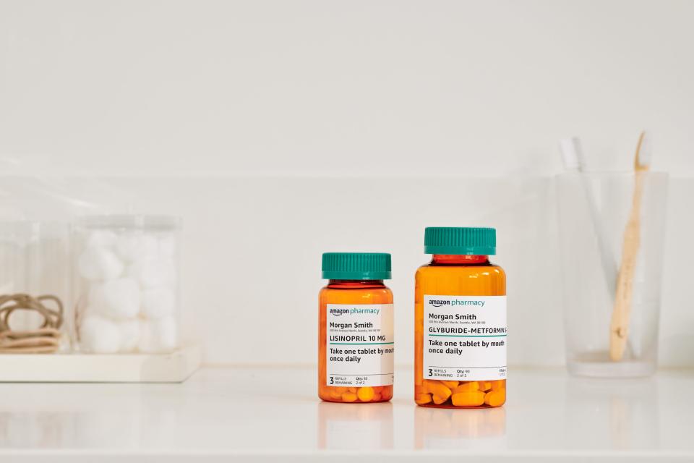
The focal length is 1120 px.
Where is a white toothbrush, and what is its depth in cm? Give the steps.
Pixel: (603, 241)
Edge pixels: (568, 138), (613, 299)
Apparent span = √((613 − 568)² + (299 − 138)²) = 167 px
Actual span ≈ 12.9 cm
Depth = focal length × actual span / apparent span = 1120 × 12.9 / 167 = 86.5 cm
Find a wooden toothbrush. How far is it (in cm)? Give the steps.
Pixel: (629, 257)
Edge pixels: (614, 359), (644, 132)
Apparent span = √((644 − 614)² + (359 − 132)²) = 229 px
Actual span ≈ 17.5 cm
Depth = focal length × actual span / apparent span = 1120 × 17.5 / 229 = 85.6 cm
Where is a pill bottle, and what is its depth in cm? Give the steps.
Pixel: (460, 321)
Edge pixels: (459, 227), (460, 406)
Apparent span = √((460 − 459)² + (406 − 227)²) = 179 px
Actual span ≈ 11.2 cm
Depth = focal length × actual span / apparent span = 1120 × 11.2 / 179 = 70.1 cm
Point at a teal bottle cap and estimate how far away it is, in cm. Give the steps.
Pixel: (460, 240)
Edge pixels: (424, 239), (496, 241)
Apparent span = √((496 − 424)² + (241 − 239)²) = 72 px
Actual span ≈ 4.5 cm
Depth = focal length × actual span / apparent span = 1120 × 4.5 / 72 = 70.0 cm
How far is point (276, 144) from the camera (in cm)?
92.4
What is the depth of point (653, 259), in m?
0.859
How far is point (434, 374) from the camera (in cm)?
70.0
